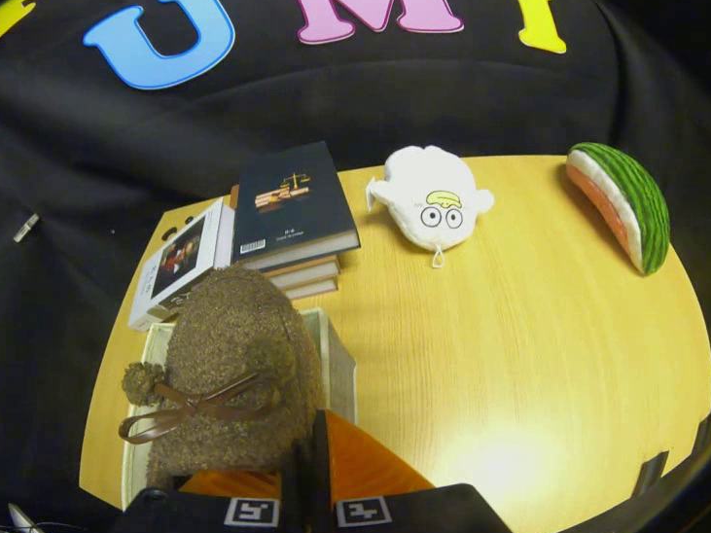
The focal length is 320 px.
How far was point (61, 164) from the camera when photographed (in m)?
0.530

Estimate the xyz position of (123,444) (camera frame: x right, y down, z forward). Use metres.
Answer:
(-0.372, 0.335, 0.338)

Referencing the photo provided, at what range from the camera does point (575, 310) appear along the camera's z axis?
37.9cm

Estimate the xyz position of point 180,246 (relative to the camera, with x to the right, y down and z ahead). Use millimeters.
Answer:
(-307, -45, 503)

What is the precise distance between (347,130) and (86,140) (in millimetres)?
650

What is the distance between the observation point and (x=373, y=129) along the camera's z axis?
672mm

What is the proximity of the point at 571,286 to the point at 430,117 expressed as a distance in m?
0.510

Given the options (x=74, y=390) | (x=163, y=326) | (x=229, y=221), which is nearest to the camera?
(x=163, y=326)

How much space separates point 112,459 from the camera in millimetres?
318

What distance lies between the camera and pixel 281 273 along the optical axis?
41.9 centimetres

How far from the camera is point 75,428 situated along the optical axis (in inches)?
20.93

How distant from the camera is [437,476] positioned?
0.283 m

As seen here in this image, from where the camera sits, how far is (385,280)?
471mm

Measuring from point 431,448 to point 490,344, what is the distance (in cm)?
16.5

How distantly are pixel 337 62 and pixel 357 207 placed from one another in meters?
0.363

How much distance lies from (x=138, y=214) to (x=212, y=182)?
26.3 centimetres

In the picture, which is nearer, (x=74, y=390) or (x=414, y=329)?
(x=414, y=329)

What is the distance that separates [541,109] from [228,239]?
825 millimetres

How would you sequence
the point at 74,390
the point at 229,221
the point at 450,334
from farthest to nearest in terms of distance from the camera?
the point at 74,390
the point at 229,221
the point at 450,334

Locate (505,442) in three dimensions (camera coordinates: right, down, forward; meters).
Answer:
(0.186, 0.227, 0.290)

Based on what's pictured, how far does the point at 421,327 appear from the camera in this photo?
16.21 inches

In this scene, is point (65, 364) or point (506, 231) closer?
point (506, 231)
